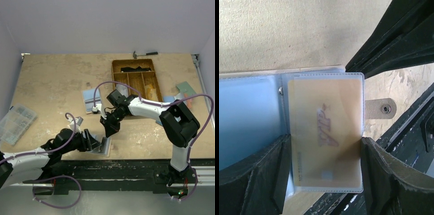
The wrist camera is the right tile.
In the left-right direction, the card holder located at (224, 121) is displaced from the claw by 6 centimetres to the left.
